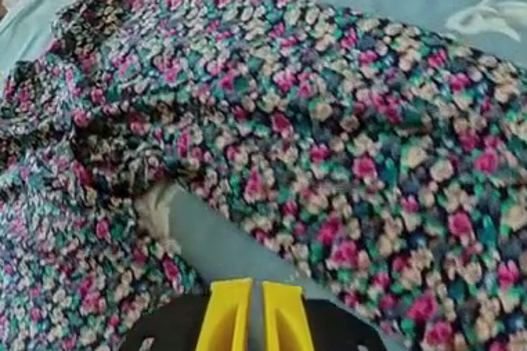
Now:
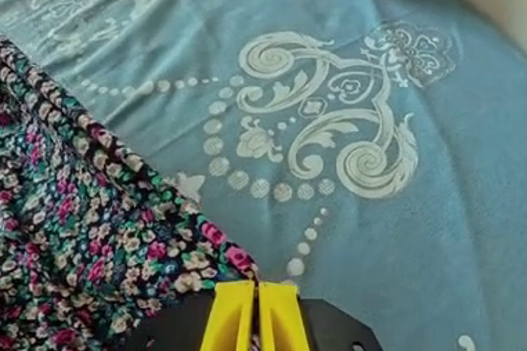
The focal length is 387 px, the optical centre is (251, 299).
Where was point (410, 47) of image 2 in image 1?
out of view
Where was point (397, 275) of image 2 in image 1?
out of view
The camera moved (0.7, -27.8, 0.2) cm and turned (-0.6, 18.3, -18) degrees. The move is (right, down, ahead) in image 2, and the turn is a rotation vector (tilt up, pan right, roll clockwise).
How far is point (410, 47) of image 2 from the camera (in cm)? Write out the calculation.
Same point in image 1: out of view, so can't triangulate
Estimated depth ≈ 42.5 cm
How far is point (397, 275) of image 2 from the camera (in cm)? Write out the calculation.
Same point in image 1: out of view, so can't triangulate
Estimated depth ≈ 34.9 cm
